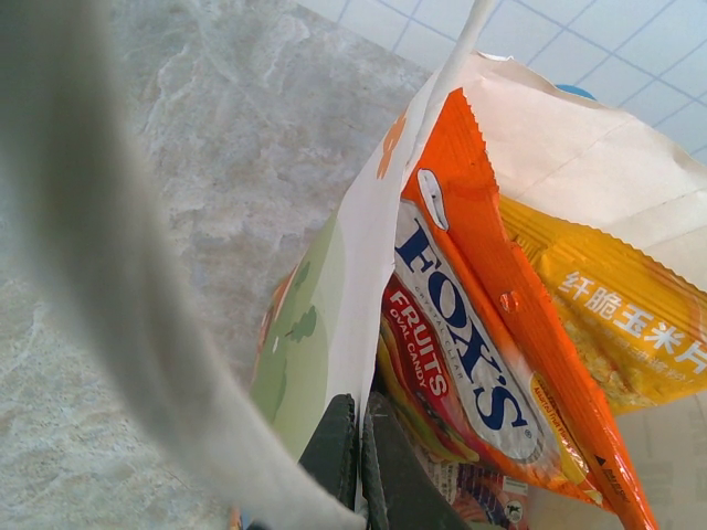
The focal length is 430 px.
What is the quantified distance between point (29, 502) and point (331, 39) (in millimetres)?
491

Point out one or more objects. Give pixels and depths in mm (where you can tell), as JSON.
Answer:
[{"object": "yellow packet", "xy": [630, 326], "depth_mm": 137}, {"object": "blurred white string handle", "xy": [111, 276]}]

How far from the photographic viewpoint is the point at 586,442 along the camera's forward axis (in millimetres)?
118

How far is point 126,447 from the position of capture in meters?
0.283

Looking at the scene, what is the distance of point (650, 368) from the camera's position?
13.9cm

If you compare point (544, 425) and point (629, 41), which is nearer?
point (544, 425)

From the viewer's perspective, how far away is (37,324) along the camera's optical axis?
28.9 centimetres

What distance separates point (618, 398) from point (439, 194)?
0.311ft

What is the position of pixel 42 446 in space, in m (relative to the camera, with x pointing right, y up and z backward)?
(-0.194, -0.112, -0.268)

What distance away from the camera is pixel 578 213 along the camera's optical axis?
186 mm

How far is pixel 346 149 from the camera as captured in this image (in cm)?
43.8

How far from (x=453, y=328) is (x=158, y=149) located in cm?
32.0

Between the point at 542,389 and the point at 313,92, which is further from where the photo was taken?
the point at 313,92

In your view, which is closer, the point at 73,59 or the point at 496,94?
the point at 496,94

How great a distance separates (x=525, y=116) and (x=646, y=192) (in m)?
0.068

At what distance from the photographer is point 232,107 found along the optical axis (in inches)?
16.01

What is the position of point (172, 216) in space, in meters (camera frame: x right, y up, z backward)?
(-0.145, 0.041, -0.349)

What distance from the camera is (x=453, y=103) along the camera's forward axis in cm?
13.5
